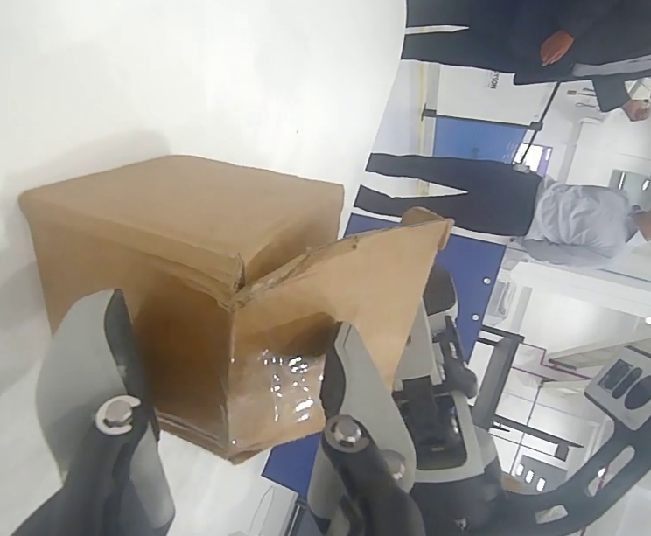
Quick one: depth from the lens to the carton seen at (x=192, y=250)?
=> 0.104 metres
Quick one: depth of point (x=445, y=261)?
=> 0.581 metres
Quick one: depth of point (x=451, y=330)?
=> 0.275 metres
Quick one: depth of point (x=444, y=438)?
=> 0.198 metres
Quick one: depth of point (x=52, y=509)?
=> 0.065 metres
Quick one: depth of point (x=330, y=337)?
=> 0.133 metres
